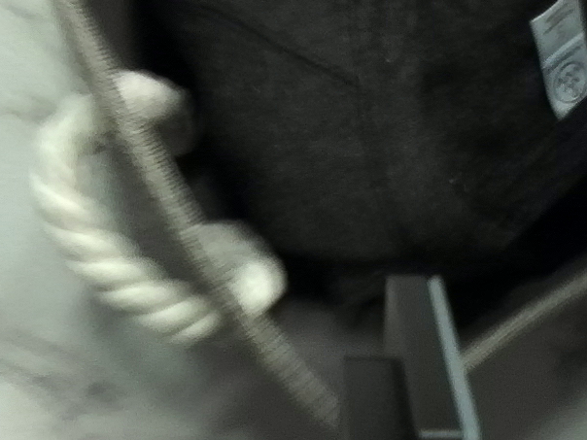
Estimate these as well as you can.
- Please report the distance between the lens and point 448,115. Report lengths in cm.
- 36.1 centimetres.
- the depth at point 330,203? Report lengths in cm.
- 33.5 centimetres.
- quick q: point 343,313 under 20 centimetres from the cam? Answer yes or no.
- No.
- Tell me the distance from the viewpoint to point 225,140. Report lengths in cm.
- 34.2 centimetres.
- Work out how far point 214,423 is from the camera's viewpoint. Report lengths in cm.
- 43.9 centimetres.
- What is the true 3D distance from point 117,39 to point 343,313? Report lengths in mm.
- 130 millimetres.
